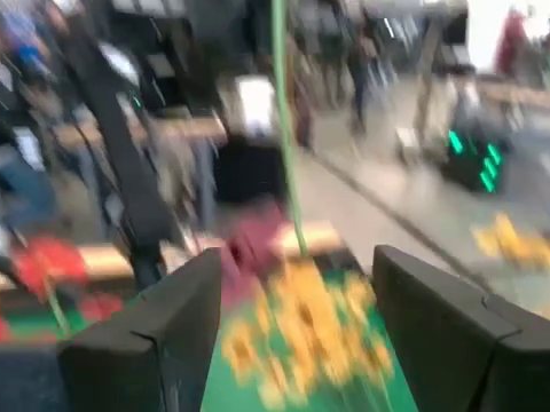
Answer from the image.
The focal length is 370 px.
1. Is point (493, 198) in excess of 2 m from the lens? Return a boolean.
True
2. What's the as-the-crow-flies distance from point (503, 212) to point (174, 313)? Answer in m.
Approximately 3.30 m
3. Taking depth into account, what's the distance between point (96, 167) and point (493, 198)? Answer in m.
Approximately 3.00 m
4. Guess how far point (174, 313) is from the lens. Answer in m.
Approximately 0.07 m
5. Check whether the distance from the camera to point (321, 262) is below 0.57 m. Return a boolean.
False
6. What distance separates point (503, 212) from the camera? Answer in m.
Approximately 2.86 m
